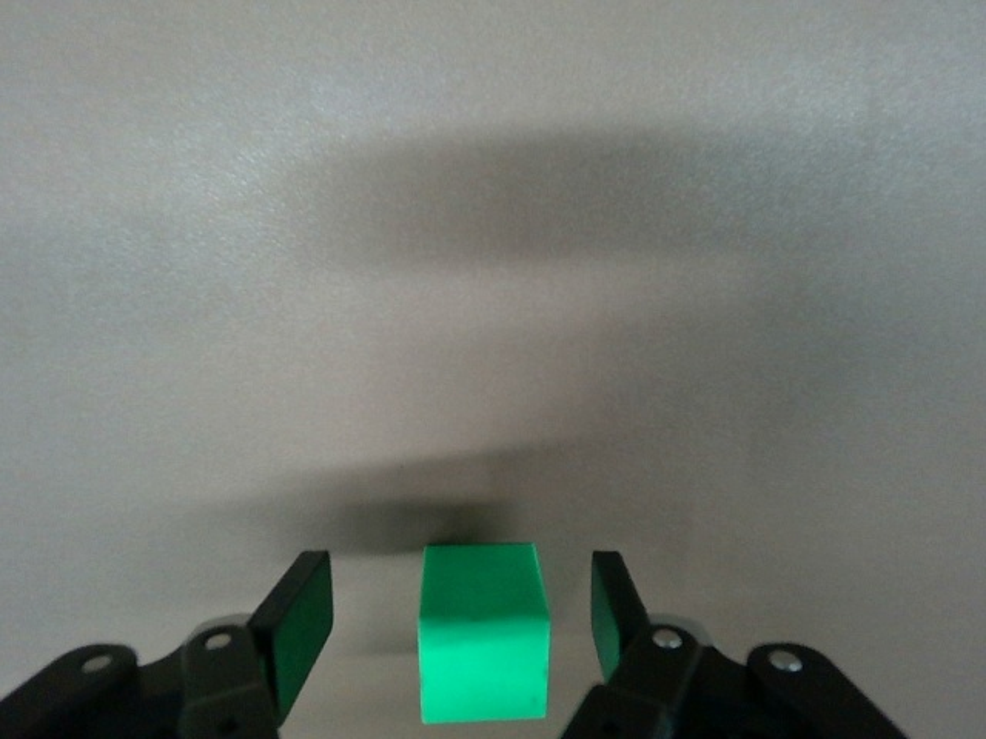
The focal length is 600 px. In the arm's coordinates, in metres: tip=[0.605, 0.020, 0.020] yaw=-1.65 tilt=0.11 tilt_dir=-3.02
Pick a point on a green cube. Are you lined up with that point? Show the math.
Green cube: at (486, 631)
Spot straight below the gripper: (459, 601)
Error right in the image ~ 0.007 m
Error up in the image ~ 0.003 m
Image right, in the arm's axes = (cos(yaw), sin(yaw)) = (cos(-1.65), sin(-1.65)) = (-0.079, -0.997)
Image up, in the arm's axes = (-sin(yaw), cos(yaw)) = (0.997, -0.079)
Move = error right * image right + error up * image up = 0.007 * (-0.079, -0.997) + 0.003 * (0.997, -0.079) = (0.002, -0.007) m
Goal = tip + move = (0.605, 0.020) + (0.002, -0.007) = (0.607, 0.013) m
Distance to move = sqrt(0.002**2 + (-0.007)**2) = 0.007 m
Lined up (within 0.02 m)? 0.007 < 0.02, so yes
